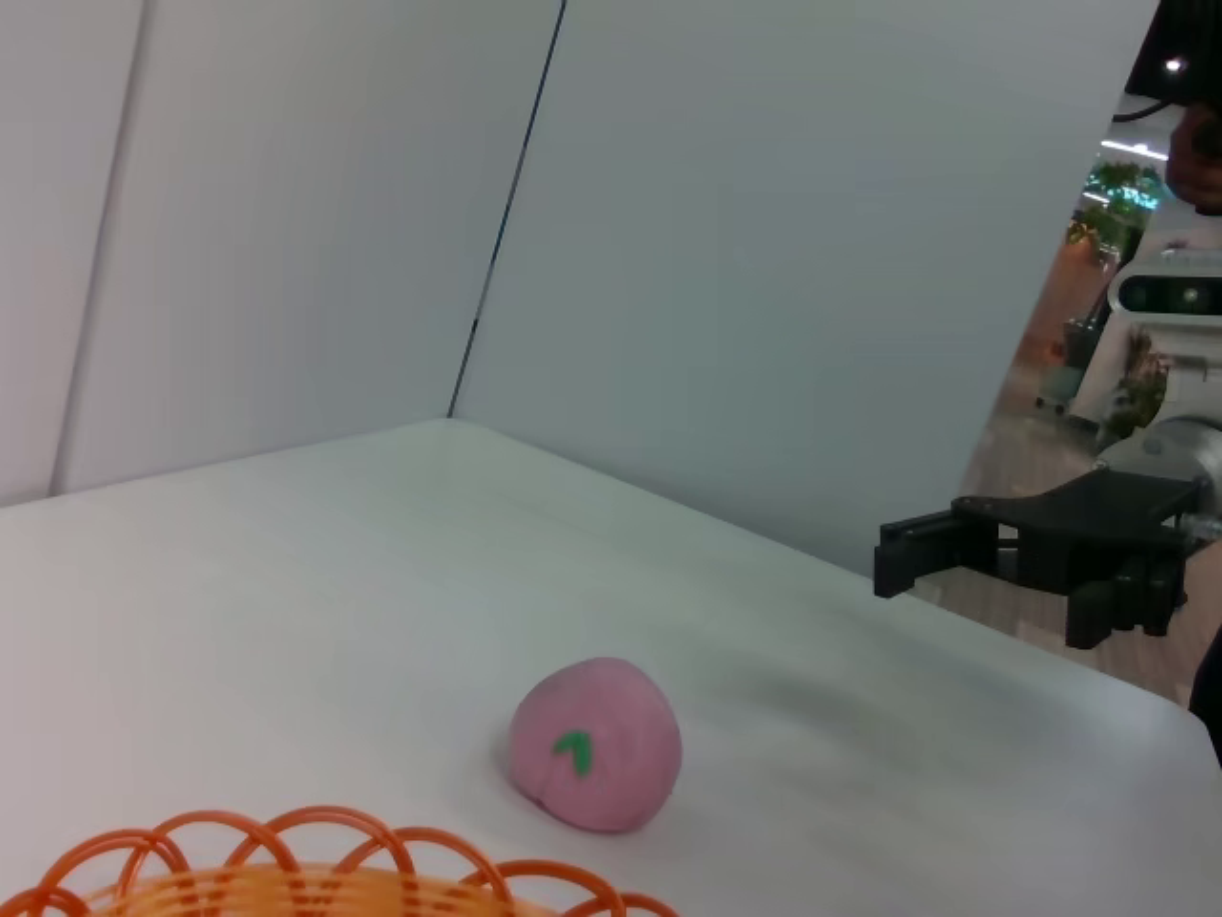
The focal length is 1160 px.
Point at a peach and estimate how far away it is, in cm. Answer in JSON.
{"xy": [596, 744], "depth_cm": 40.9}
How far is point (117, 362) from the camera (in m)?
0.568
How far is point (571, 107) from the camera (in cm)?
86.7
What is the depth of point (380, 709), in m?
0.458
